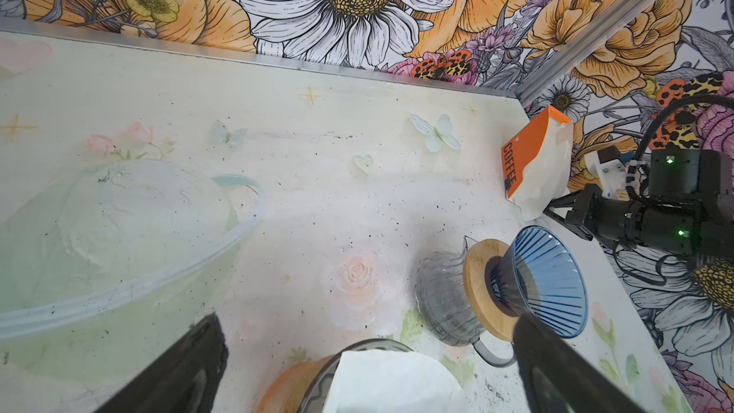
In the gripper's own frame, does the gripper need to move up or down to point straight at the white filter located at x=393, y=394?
down
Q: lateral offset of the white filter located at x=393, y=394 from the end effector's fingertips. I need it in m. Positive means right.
0.016
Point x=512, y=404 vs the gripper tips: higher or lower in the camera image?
lower
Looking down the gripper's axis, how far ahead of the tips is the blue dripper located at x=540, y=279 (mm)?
177
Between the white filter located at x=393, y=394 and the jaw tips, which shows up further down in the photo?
the white filter located at x=393, y=394
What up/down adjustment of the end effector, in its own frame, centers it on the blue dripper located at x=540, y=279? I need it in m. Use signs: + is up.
-0.168
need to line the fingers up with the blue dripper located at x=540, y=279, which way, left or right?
right
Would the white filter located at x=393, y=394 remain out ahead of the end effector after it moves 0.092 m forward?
no
